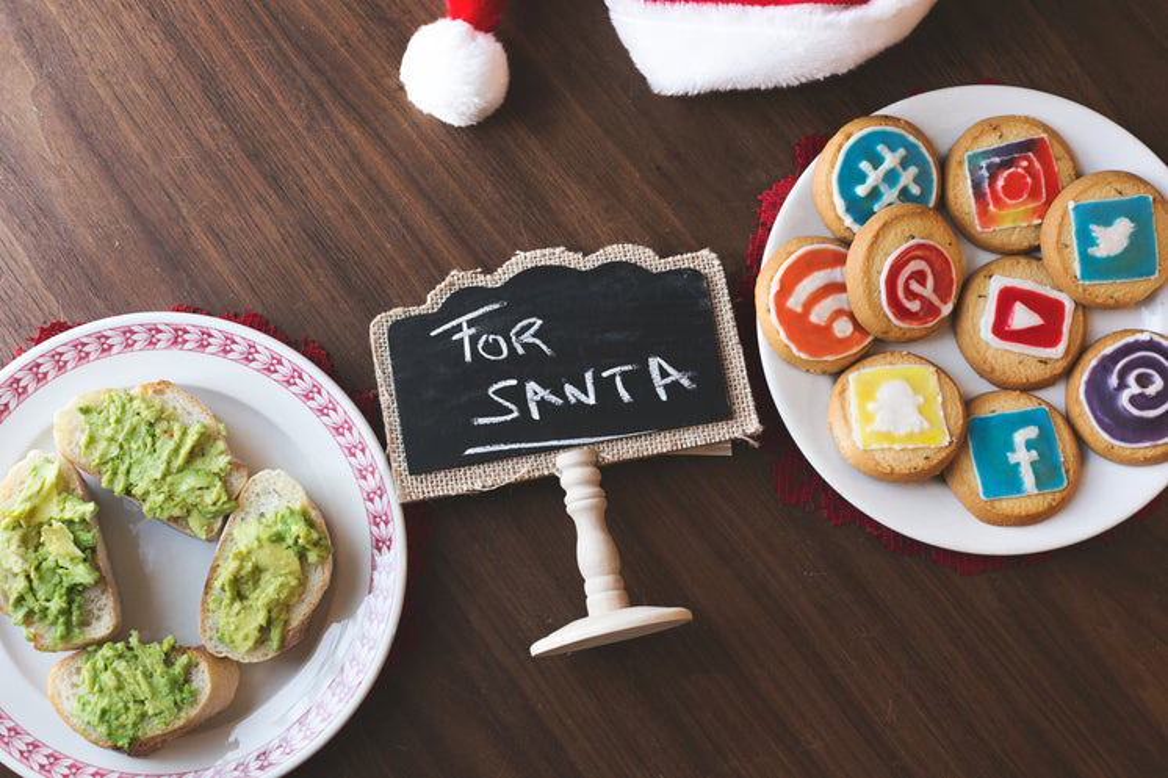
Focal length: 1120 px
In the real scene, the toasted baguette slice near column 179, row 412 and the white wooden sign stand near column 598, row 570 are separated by 19.8cm, point to point.
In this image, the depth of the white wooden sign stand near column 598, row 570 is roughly 47.7cm.
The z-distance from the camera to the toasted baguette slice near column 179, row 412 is 49.8cm.
